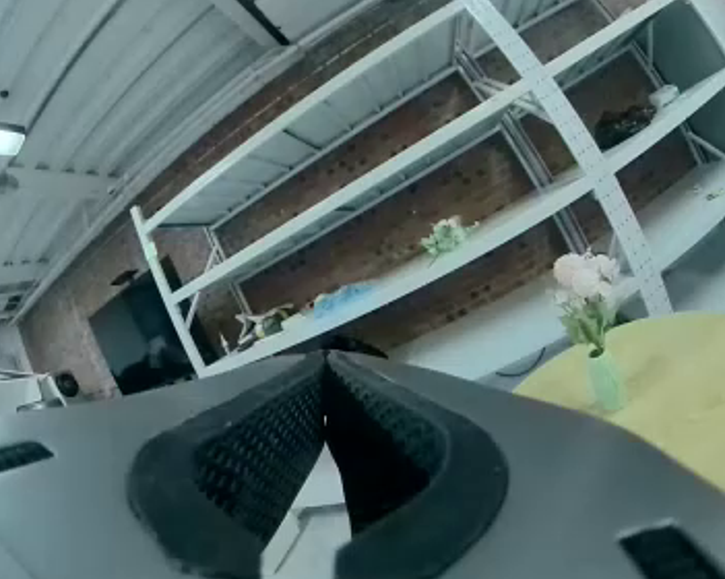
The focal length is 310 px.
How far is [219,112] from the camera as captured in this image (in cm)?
178.2

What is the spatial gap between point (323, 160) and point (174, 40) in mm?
1233

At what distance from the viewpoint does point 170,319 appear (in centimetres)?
179.3

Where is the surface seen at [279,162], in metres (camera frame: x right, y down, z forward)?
(-0.457, -0.690, 1.581)

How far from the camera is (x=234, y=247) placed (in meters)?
2.04

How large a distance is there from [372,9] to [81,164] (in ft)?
8.53

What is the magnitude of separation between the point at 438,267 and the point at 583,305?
0.68 metres

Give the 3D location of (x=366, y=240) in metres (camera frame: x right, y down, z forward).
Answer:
(0.026, -0.284, 1.842)

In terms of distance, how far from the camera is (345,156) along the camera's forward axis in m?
1.74

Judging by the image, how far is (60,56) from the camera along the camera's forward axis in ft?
3.01

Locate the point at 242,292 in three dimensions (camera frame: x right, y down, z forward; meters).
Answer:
(-0.823, 0.043, 2.098)

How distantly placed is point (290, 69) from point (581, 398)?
2.19m

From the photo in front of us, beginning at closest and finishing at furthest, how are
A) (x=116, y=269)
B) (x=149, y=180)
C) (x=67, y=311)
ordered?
(x=149, y=180)
(x=116, y=269)
(x=67, y=311)

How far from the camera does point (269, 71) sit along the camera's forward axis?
5.266 feet

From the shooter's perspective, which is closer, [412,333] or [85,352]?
[412,333]

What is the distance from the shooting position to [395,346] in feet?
6.38

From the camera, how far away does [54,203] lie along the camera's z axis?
83.24 inches

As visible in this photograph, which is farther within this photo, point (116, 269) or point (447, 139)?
point (116, 269)

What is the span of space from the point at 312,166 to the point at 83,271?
9.150 feet

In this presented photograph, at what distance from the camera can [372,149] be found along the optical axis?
1.70 m

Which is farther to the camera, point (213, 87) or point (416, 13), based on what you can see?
point (213, 87)

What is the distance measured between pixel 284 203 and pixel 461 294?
121.4 centimetres

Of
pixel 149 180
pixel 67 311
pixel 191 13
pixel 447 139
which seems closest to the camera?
pixel 447 139
